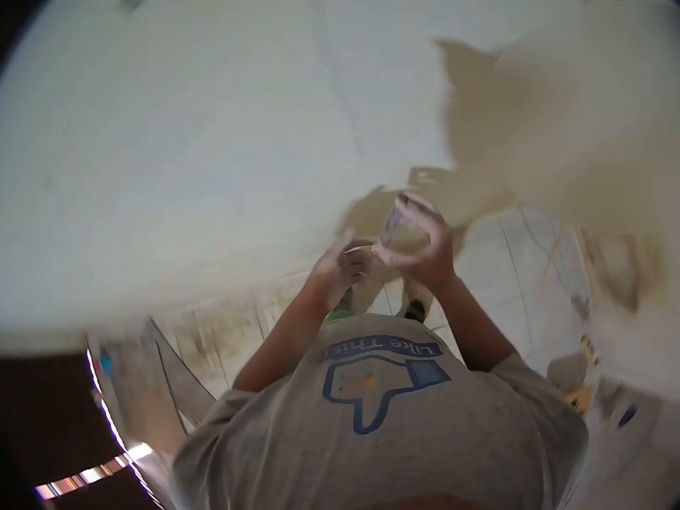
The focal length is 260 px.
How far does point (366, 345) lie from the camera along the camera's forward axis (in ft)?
1.191

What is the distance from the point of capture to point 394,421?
207mm

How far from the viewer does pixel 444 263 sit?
35.8 cm

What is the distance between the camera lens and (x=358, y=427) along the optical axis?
0.205 metres

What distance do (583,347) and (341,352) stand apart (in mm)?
1318

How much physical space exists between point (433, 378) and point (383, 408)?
81 mm

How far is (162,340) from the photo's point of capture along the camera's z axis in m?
1.520

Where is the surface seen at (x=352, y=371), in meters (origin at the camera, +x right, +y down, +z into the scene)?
(0.013, 0.145, 0.303)

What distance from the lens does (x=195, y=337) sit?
1.521m

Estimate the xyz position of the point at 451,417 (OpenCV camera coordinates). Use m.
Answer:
(0.102, 0.155, 0.196)

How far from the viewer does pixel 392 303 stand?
1391mm

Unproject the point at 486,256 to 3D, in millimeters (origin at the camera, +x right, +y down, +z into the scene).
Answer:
(877, 10, 1394)

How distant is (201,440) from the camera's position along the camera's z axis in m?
0.189

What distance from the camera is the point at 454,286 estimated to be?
0.360m
